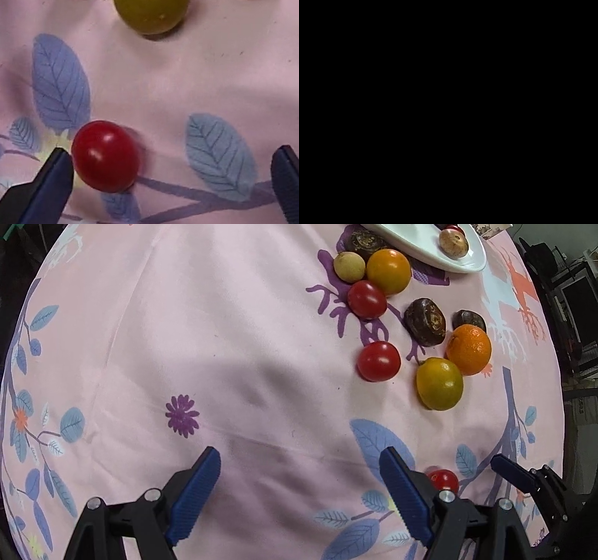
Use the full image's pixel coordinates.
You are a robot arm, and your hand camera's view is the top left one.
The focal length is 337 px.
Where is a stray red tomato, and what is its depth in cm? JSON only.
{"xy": [105, 156], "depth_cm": 13.5}
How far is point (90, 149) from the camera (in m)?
0.136
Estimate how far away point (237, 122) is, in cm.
15.2
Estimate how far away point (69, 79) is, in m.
0.181
